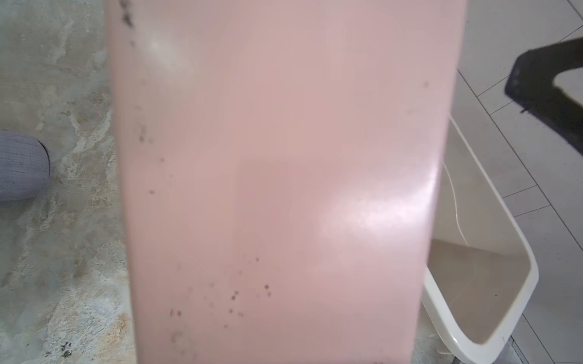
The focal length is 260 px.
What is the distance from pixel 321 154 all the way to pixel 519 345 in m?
0.750

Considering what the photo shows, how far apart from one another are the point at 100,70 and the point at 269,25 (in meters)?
0.365

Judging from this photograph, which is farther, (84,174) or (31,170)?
(84,174)

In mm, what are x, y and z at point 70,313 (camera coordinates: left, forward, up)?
(192, 190, -107)

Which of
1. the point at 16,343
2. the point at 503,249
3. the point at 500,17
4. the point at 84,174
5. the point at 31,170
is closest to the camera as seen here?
the point at 16,343

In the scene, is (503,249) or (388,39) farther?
(503,249)

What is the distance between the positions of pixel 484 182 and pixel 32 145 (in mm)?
497

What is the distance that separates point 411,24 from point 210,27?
3.6 centimetres

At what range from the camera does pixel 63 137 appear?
24.9 centimetres

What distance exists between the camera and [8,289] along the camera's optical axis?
0.572 feet

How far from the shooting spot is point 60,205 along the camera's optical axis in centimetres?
22.1

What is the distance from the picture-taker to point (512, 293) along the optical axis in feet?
0.886

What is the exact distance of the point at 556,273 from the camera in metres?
0.504

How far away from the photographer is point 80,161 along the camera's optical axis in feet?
0.813

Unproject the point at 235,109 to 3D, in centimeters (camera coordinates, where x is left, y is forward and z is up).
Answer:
(1.1, 4.8, 1.2)

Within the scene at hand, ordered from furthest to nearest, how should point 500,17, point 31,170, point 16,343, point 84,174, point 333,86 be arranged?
point 500,17 > point 84,174 > point 31,170 > point 16,343 > point 333,86

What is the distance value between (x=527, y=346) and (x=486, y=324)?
48.5 cm

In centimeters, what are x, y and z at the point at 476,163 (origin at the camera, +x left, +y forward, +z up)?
(-22.9, 36.3, 1.9)

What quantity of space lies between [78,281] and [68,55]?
0.255 metres

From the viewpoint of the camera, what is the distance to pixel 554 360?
528 mm

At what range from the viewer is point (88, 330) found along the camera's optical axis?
0.192 meters

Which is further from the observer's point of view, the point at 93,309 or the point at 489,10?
the point at 489,10

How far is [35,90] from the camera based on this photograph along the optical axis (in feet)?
0.834
